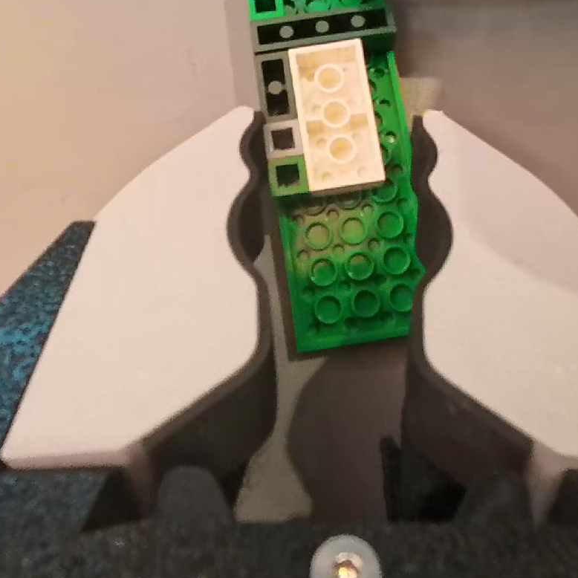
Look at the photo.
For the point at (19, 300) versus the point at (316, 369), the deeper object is the point at (316, 369).
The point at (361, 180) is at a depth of 122 mm.
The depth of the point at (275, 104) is 129 mm.
